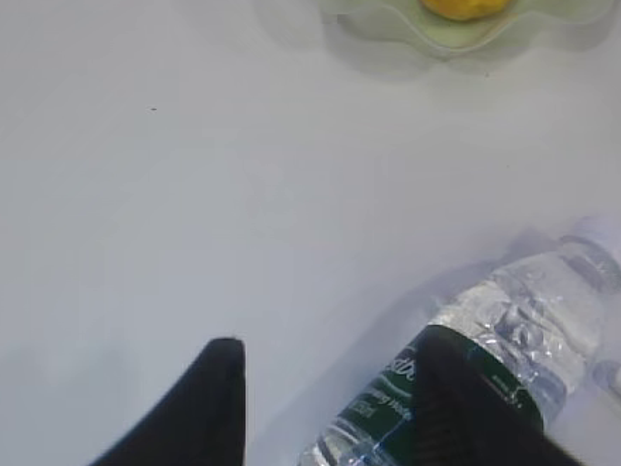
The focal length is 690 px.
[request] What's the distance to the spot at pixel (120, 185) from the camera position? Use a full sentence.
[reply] The spot at pixel (120, 185) is at a depth of 367mm.
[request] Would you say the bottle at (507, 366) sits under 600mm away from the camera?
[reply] Yes.
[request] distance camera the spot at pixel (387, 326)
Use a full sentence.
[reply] The distance between the lens and the spot at pixel (387, 326) is 327mm.
